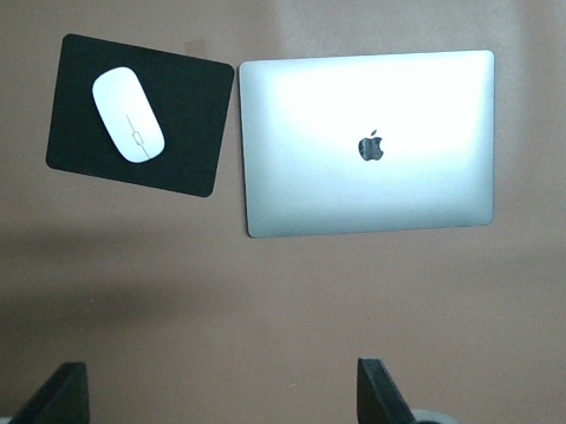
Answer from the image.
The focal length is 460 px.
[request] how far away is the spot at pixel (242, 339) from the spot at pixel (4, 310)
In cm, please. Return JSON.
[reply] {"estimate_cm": 30.1}
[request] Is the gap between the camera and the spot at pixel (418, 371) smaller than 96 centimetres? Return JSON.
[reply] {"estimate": true}
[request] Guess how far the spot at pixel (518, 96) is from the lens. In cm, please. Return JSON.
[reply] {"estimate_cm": 56.2}
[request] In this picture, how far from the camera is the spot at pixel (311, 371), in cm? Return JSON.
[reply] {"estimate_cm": 59.5}
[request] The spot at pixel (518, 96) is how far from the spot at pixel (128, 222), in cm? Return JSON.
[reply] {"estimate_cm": 49.6}
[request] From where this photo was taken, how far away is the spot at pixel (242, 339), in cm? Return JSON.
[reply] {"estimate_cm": 58.2}
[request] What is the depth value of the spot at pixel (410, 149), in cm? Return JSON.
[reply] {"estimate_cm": 55.7}
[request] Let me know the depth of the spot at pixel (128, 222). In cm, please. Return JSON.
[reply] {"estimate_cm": 54.8}
